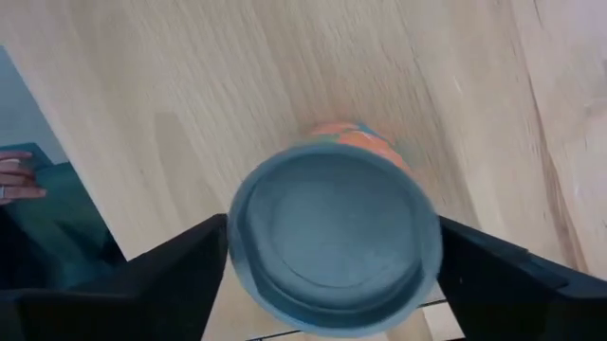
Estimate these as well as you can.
viewer distance to the point at x=374, y=296 (inches)	3.9
distance from camera to the point at x=193, y=323 (inches)	3.1
farther object (the point at x=414, y=284 | the point at x=545, y=205)	point at x=545, y=205
the point at x=579, y=134 depth (from camera) (inches)	9.6
measured distance the point at x=416, y=238 to the point at x=550, y=78 (inches)	9.4
farther target (the point at x=550, y=78, the point at x=416, y=238)	point at x=550, y=78
